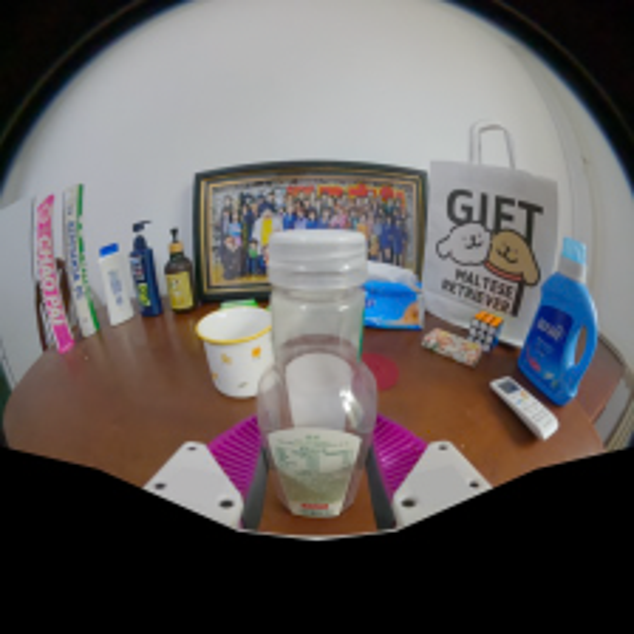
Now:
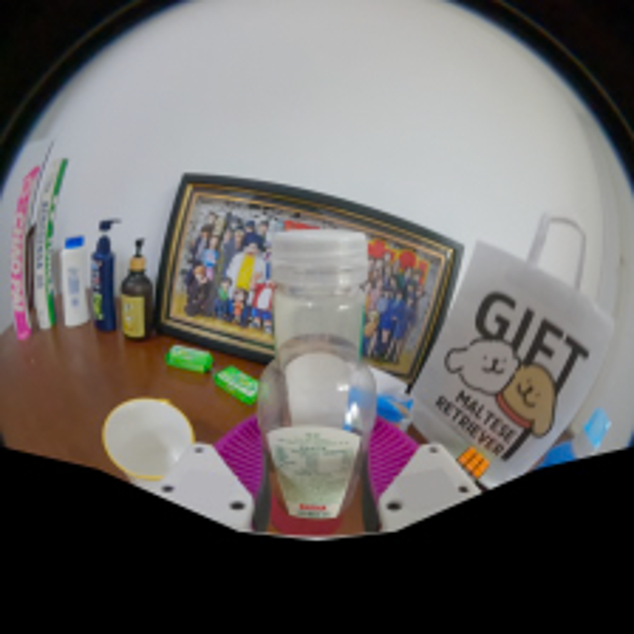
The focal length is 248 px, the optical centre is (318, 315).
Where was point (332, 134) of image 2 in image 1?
[302, 118]
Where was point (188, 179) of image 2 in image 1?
[200, 177]
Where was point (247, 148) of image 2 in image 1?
[239, 144]
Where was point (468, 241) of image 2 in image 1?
[432, 170]
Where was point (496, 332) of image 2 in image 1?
[465, 217]
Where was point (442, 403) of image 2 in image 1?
[447, 285]
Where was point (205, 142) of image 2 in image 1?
[202, 148]
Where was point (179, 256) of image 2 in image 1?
[209, 236]
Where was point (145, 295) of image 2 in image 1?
[188, 271]
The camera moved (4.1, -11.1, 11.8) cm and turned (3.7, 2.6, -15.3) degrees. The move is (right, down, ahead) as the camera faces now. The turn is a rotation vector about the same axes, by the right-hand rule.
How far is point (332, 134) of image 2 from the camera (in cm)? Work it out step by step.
Same point in image 1: (302, 118)
Lens distortion: too large to triangulate
Estimated depth ≈ 43.0 cm
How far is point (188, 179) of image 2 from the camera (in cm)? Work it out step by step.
Same point in image 1: (200, 177)
Lens distortion: too large to triangulate
Estimated depth ≈ 38.8 cm
